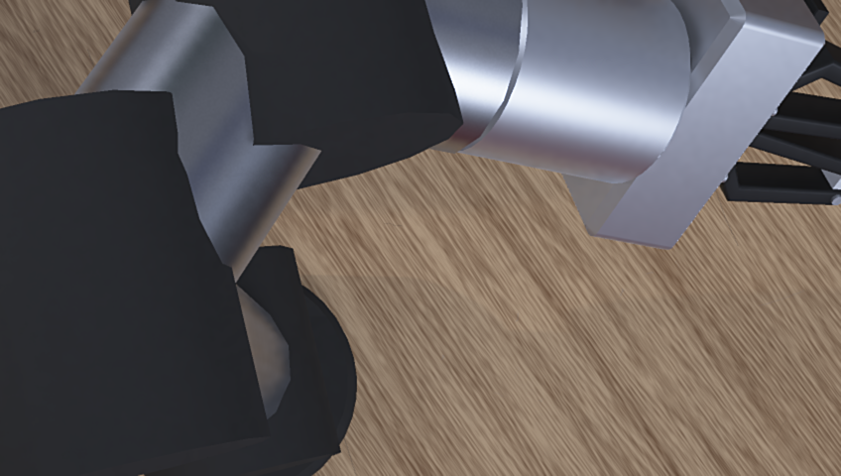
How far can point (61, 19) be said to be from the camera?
1036mm

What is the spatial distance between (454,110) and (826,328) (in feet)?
1.639

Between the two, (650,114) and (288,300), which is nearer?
(650,114)

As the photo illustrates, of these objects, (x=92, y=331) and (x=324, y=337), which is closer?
(x=92, y=331)

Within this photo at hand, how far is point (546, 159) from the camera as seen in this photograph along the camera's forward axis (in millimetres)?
625

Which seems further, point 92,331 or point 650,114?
point 650,114

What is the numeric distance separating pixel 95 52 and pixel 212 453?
1.715 feet

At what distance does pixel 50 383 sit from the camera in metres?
0.491

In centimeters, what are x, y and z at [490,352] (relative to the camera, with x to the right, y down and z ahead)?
(3.9, 6.4, 101.0)

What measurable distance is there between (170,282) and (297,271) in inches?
15.25

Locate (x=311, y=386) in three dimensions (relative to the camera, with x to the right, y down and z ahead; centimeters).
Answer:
(-5.3, 7.2, 86.8)

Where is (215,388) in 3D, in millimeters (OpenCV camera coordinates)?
(-58, 43, 510)

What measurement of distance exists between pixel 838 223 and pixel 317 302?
0.300 metres

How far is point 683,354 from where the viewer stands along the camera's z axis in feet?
3.313

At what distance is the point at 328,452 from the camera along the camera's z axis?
86.5 centimetres

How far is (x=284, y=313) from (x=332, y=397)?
0.117 metres

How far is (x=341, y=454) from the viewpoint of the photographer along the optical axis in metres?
1.002

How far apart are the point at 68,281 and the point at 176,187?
45 mm

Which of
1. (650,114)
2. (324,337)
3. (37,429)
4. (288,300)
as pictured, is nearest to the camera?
(37,429)

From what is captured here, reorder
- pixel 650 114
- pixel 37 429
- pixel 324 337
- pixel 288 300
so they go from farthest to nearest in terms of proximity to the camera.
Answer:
pixel 324 337 > pixel 288 300 > pixel 650 114 > pixel 37 429

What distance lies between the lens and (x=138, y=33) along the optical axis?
549 mm

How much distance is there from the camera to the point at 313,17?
21.23 inches

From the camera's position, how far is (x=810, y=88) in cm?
103.1
